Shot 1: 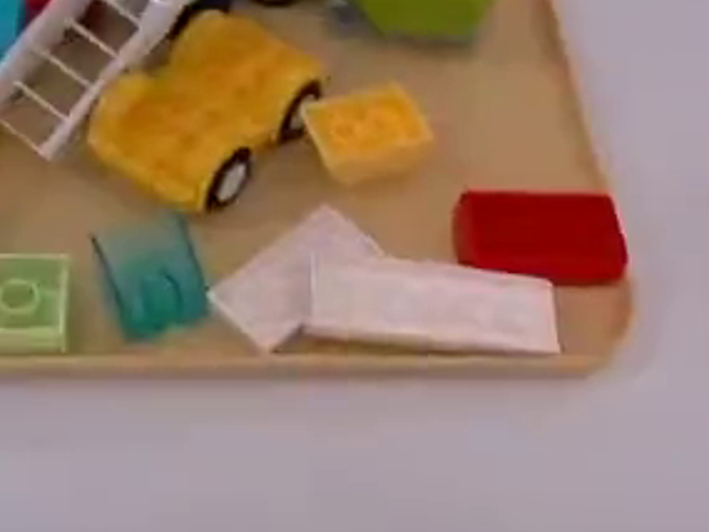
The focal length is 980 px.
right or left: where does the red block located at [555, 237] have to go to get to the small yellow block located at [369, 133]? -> Left.
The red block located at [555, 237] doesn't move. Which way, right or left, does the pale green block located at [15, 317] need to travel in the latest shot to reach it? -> Right.
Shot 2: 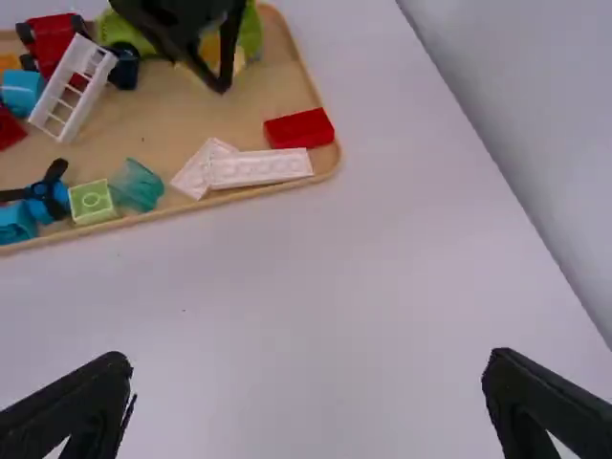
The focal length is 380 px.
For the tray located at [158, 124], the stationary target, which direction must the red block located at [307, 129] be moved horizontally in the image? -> Left.
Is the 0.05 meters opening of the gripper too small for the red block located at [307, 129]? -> No.
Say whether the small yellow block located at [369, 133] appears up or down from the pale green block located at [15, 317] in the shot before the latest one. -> Up.
